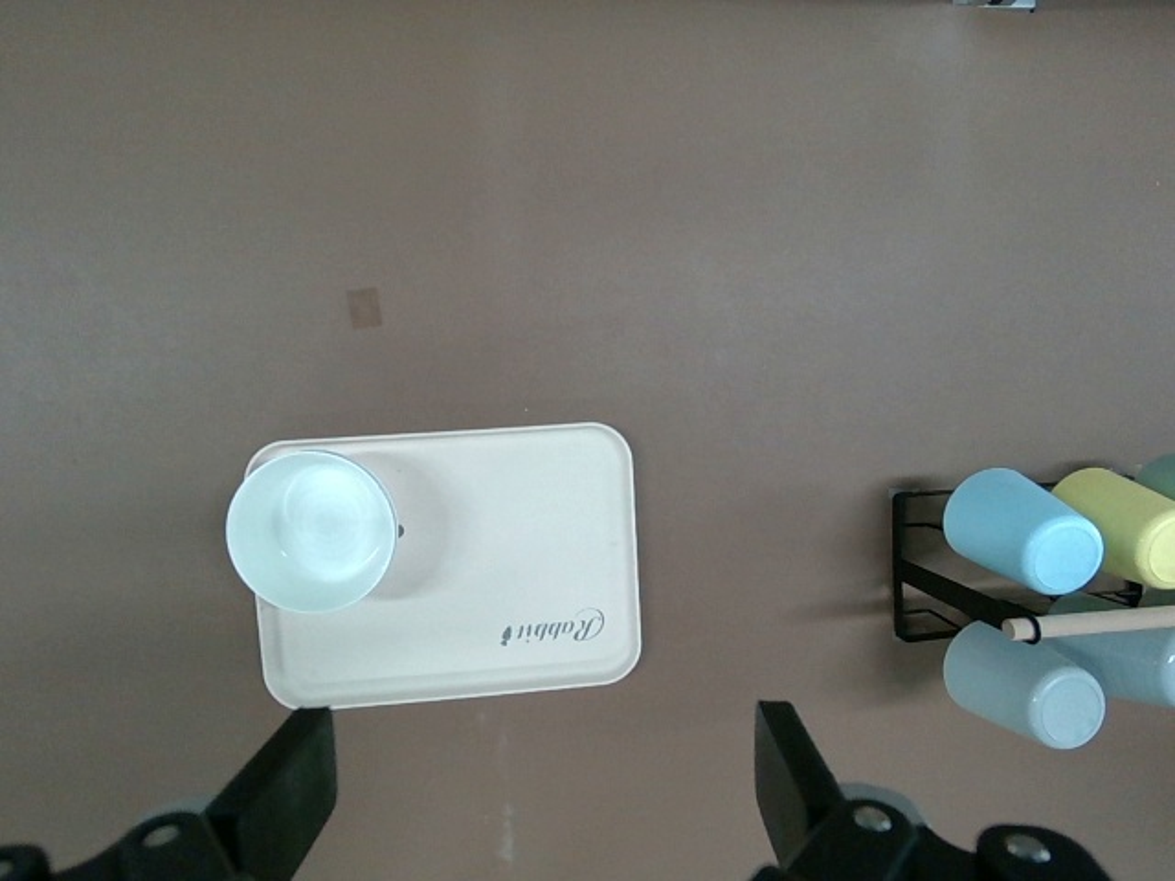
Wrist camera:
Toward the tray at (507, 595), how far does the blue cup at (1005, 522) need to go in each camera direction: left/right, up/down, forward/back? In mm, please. left by 357 millimeters, down by 71 millimeters, forward by 100 millimeters
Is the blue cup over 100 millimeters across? no
